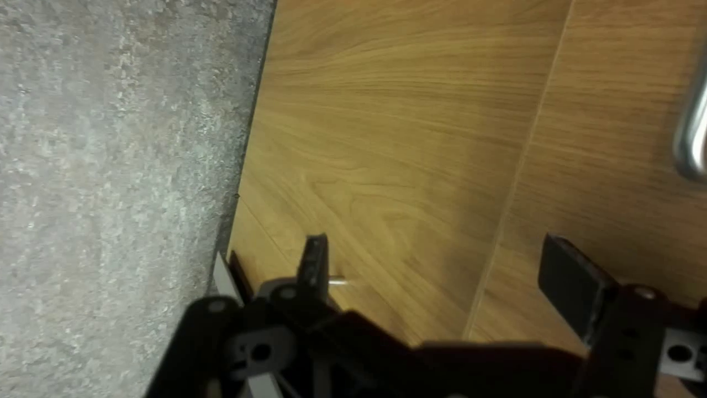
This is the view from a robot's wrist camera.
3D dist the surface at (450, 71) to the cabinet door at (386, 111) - 7.1 cm
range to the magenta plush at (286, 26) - Magenta plush not visible
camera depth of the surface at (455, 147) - 24.4 cm
